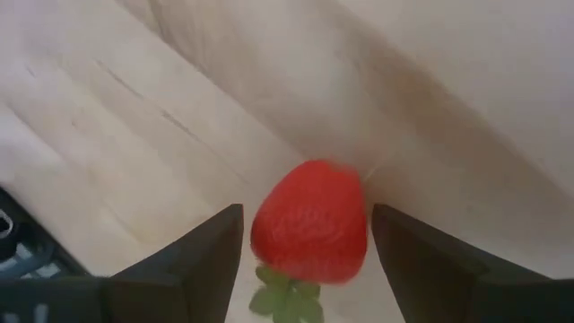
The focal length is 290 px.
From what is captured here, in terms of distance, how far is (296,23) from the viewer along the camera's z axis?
104 millimetres

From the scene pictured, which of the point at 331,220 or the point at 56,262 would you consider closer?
the point at 331,220

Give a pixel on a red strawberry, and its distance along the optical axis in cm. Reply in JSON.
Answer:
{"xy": [309, 220], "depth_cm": 9.5}

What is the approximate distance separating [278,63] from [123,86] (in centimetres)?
7.8

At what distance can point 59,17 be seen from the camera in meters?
0.137

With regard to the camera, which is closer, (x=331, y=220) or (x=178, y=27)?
(x=331, y=220)

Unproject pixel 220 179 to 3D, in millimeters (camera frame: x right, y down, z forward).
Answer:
(-29, 7, 132)

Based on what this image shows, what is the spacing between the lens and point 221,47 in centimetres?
11.5

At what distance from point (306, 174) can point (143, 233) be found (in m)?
0.106

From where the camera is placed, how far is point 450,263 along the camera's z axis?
0.211 ft

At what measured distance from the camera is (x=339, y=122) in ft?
0.355

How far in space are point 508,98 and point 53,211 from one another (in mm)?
236

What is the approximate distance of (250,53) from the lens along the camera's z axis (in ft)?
0.367

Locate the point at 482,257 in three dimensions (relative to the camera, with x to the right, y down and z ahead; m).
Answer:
(0.045, 0.021, 0.065)

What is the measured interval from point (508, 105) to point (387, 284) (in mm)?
79

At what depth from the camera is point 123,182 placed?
0.500ft

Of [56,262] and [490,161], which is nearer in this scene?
[490,161]

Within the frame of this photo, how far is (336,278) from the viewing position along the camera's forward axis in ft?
0.325
